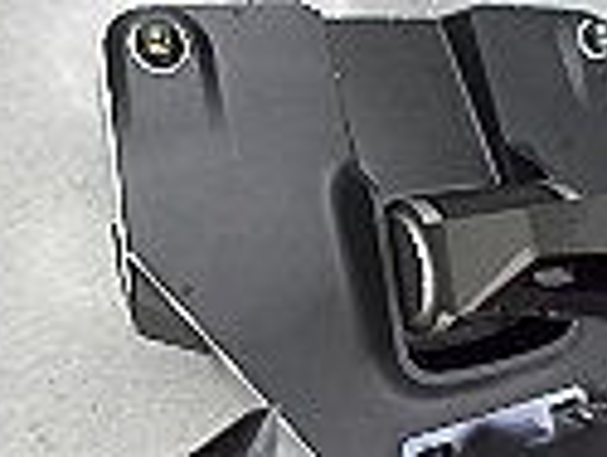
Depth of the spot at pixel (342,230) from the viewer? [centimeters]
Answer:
approx. 42.5 cm
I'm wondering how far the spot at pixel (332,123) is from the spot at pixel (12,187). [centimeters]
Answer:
approx. 50.5 cm
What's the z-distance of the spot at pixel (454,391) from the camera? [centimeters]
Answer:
approx. 42.2 cm
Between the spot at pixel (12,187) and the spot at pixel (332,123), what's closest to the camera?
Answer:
the spot at pixel (332,123)
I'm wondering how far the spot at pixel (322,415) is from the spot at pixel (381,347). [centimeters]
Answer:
approx. 8.0 cm
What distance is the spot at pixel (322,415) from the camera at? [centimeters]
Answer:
approx. 39.5 cm
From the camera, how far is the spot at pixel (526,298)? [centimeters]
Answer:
approx. 30.7 cm
